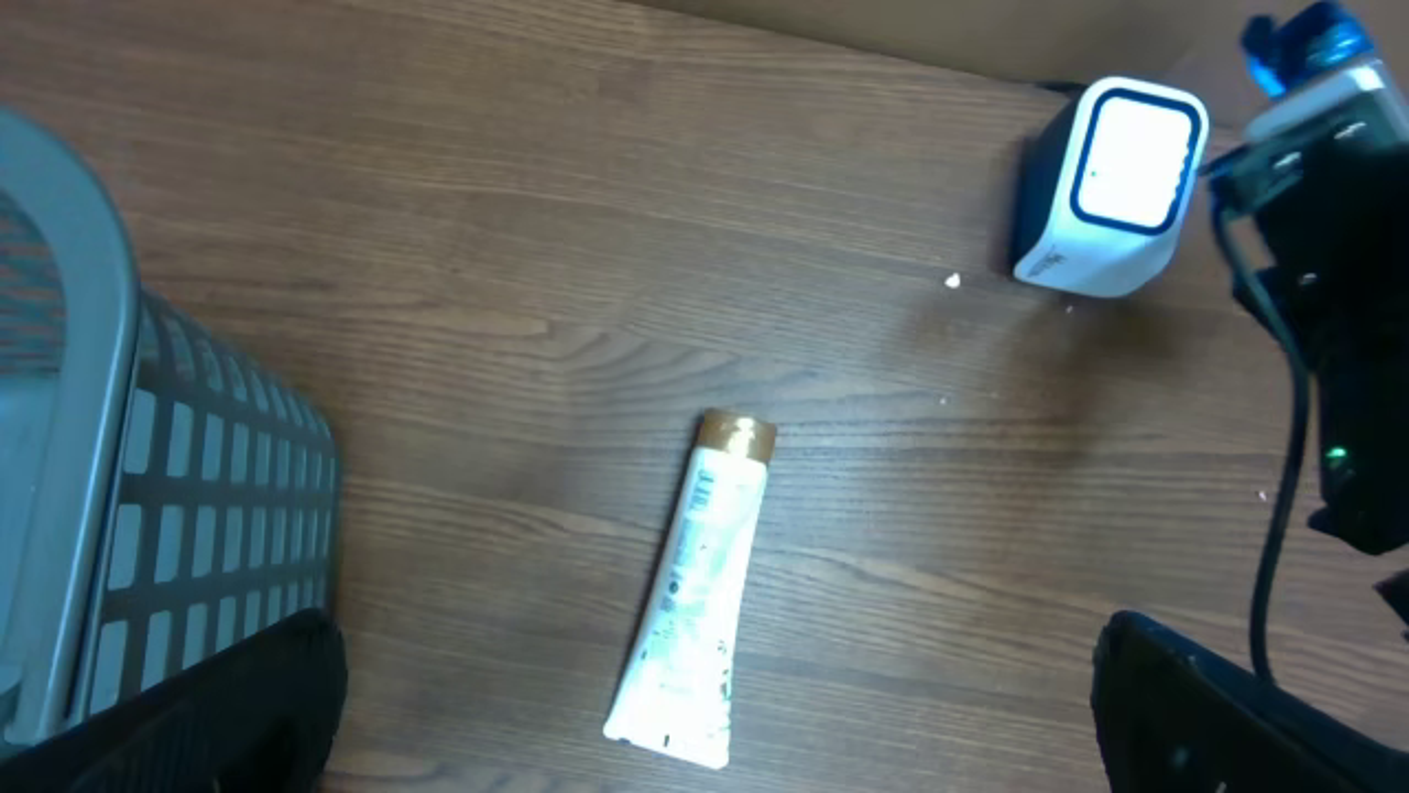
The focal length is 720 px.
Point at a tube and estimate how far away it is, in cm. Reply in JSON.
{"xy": [668, 717], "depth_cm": 43.3}
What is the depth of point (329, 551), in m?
0.422
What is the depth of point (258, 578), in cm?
31.6
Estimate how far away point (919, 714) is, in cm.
46.5
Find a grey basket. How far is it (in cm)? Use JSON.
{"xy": [168, 452], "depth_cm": 24.1}
